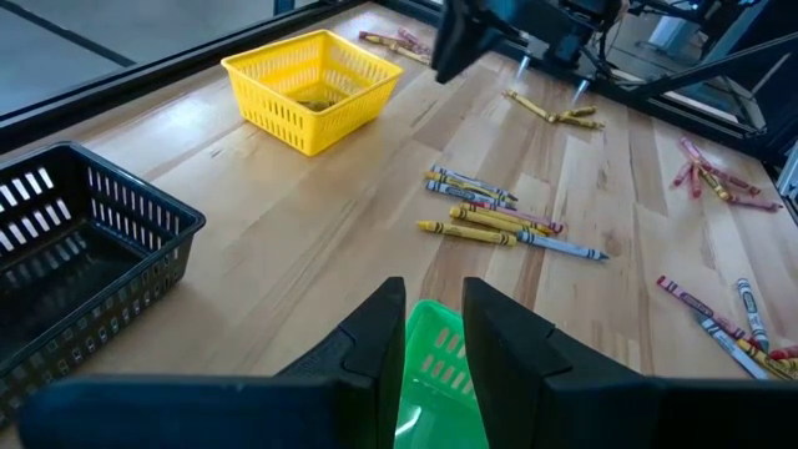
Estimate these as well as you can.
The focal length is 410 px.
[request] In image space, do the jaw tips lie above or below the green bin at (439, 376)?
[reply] The jaw tips appear above the green bin at (439, 376) in the 2D image.
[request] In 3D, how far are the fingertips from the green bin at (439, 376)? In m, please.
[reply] The fingertips are 0.148 metres from the green bin at (439, 376).
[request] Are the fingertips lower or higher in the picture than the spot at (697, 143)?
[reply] The fingertips are lower in the picture.
